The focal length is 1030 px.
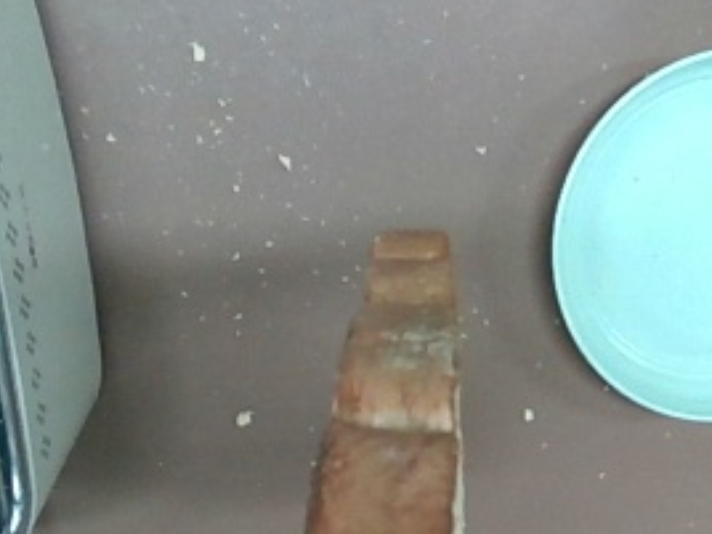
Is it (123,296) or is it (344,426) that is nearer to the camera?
(344,426)

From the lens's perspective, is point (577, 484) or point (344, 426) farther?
point (577, 484)

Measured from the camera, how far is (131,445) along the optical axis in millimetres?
538

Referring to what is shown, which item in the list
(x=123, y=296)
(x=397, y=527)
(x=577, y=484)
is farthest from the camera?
(x=577, y=484)

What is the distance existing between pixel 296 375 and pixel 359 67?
160mm

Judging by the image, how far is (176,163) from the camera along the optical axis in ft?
1.68

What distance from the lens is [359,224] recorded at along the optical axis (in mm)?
524

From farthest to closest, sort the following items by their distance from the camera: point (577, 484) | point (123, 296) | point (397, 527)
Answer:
point (577, 484)
point (123, 296)
point (397, 527)

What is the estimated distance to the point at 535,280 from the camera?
1.764 ft

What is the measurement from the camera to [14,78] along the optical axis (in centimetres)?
40.8

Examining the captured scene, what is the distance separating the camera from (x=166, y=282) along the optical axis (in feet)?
1.71

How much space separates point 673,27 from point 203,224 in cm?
25.8

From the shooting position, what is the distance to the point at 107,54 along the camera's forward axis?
49.8cm

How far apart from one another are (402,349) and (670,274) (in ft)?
1.40

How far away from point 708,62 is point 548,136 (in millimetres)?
88

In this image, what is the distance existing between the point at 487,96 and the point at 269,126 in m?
0.11

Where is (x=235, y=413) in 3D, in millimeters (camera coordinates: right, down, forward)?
(-61, 76, 539)

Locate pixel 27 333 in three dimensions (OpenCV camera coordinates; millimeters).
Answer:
(-114, 24, 372)

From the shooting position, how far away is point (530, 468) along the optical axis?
56.0cm

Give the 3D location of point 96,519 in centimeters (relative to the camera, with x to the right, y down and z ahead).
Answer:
(-13.3, 13.1, 54.5)

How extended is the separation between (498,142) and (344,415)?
40.3cm

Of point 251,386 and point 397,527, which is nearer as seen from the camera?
point 397,527

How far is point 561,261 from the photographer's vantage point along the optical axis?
51.6 cm
